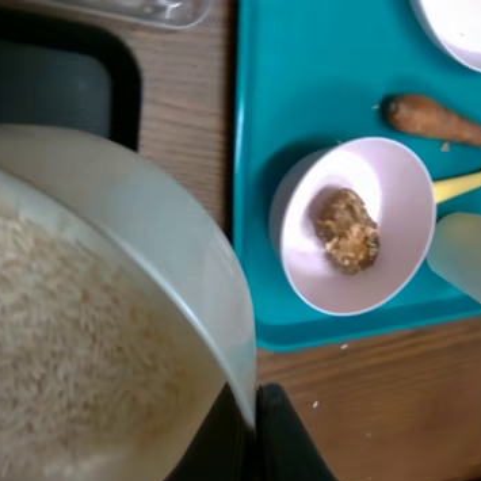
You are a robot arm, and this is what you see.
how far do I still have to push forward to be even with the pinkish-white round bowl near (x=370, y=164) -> Roughly 8.8 inches.
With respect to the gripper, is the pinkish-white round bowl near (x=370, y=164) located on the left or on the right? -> Right.
